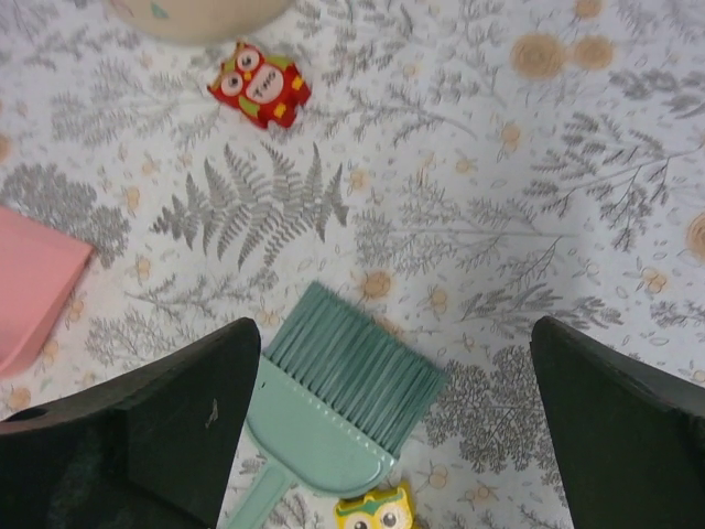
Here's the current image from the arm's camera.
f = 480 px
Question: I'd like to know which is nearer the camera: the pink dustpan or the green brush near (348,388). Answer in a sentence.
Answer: Of the two, the pink dustpan and the green brush near (348,388), the one nearest the camera is the green brush.

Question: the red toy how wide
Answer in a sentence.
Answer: The real-world width of the red toy is close to 6.7 cm.

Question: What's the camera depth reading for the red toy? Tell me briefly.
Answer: The depth of the red toy is 36.0 cm.

